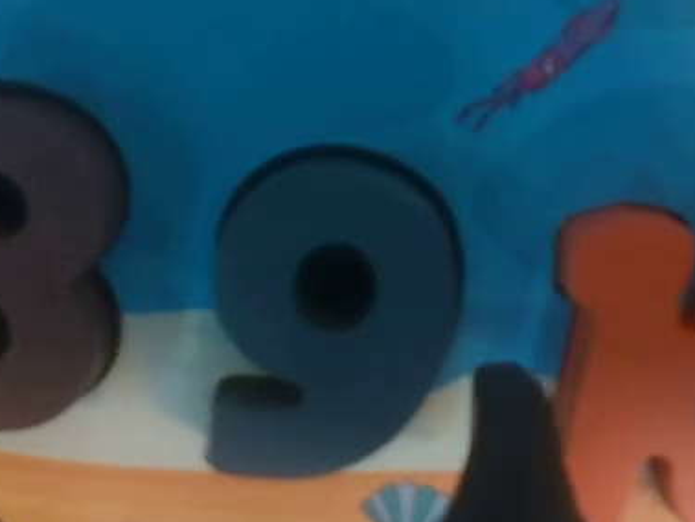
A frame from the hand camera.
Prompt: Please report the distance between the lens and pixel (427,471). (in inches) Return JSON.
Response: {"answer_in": 5.4}

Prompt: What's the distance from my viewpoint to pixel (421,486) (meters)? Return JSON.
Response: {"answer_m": 0.138}

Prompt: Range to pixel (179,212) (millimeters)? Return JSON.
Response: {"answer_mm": 130}

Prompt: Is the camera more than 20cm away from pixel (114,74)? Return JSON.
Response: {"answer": false}

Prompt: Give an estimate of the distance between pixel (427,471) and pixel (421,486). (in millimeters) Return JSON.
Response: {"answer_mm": 2}

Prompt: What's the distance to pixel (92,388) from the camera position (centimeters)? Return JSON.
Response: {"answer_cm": 13.4}

